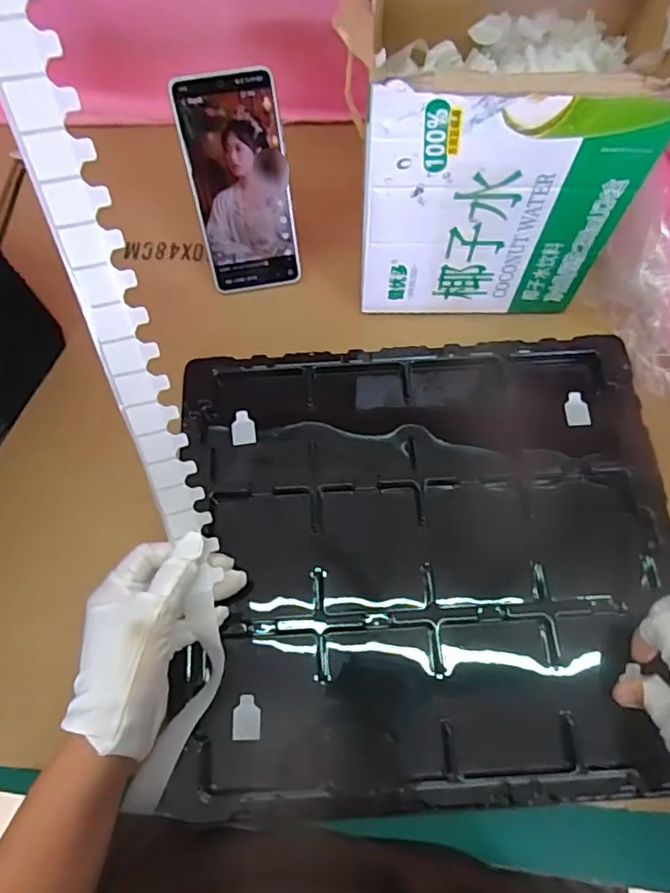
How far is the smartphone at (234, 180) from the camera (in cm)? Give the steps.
Edge pixels: (218, 72), (256, 289)
Physical size across the line of sight ≈ 18.1 cm
Size in pixels = √((256 - 218)² + (289 - 72)²) = 220 px
Focal length ≈ 570 px
Depth = focal length · physical size / size in pixels = 570 · 18.1 / 220 = 46.9 cm
